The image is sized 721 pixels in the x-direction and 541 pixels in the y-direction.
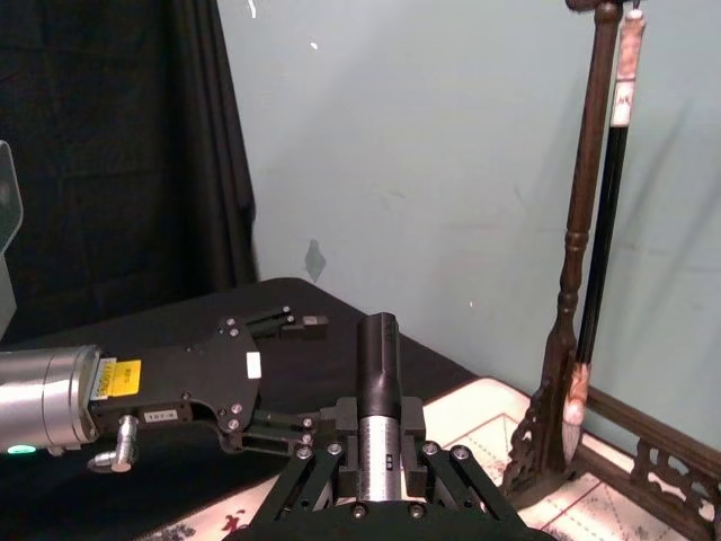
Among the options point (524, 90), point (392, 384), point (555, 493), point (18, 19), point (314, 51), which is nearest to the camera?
point (392, 384)

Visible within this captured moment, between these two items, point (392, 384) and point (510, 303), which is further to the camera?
point (510, 303)

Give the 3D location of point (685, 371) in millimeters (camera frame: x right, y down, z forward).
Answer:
(247, 76, 331)

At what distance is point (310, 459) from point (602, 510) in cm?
28.7

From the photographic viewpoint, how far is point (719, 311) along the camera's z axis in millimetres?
305

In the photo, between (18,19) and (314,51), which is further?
(18,19)

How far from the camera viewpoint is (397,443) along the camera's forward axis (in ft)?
0.501

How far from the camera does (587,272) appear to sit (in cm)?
37.6

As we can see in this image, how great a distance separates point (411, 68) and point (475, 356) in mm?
329

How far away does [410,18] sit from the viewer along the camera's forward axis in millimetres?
468

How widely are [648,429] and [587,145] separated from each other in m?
0.166

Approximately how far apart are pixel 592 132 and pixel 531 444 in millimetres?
209

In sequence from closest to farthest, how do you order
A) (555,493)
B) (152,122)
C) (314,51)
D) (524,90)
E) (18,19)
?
1. (555,493)
2. (524,90)
3. (314,51)
4. (18,19)
5. (152,122)

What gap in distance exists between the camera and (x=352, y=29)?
0.544 meters

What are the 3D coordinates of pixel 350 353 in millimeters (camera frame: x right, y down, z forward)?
(-8, 103, 550)

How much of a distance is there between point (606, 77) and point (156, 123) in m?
0.789

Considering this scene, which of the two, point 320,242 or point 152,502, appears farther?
point 320,242

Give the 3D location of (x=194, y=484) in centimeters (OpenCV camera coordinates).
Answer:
(-13.3, 17.4, 35.9)

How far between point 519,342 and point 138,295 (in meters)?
0.720

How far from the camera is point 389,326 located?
0.174 meters

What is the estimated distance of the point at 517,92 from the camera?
394mm

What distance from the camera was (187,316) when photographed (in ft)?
2.204

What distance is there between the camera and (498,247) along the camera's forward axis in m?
0.449
